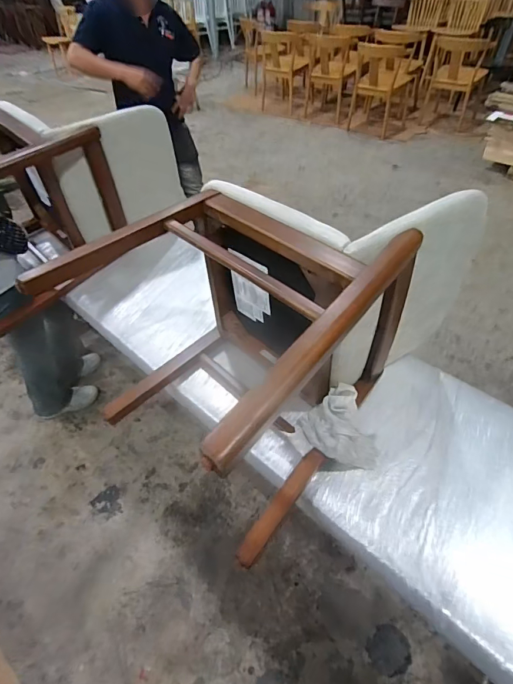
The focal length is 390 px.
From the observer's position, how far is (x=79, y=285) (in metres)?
1.380

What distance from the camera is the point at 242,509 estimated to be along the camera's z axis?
150.5 centimetres

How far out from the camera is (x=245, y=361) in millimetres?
1079

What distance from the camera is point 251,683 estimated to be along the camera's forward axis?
1159mm

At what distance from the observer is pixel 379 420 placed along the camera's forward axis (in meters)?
0.966

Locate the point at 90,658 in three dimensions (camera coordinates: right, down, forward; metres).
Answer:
(-0.513, 0.975, 1.218)

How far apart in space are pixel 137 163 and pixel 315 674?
1.677 meters

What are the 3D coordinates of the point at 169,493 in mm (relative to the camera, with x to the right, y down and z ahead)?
(-344, 596, 1554)

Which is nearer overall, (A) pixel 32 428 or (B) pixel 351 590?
(B) pixel 351 590

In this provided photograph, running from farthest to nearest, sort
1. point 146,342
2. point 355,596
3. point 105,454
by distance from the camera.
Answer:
point 105,454, point 355,596, point 146,342

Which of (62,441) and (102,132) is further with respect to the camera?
(62,441)

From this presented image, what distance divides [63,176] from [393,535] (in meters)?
1.332

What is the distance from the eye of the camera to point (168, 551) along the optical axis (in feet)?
4.642

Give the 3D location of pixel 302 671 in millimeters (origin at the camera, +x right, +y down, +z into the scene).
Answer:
(136, 971, 1163)

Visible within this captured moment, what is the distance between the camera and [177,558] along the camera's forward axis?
139.5 centimetres

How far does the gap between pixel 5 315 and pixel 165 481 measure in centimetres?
84.5

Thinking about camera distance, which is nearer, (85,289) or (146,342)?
(146,342)

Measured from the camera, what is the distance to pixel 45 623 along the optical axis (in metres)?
1.291

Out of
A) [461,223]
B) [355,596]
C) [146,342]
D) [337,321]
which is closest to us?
[337,321]

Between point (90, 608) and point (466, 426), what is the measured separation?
130.2 cm

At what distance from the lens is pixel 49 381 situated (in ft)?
5.265

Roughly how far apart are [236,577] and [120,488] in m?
0.576

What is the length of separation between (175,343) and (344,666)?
3.524 feet
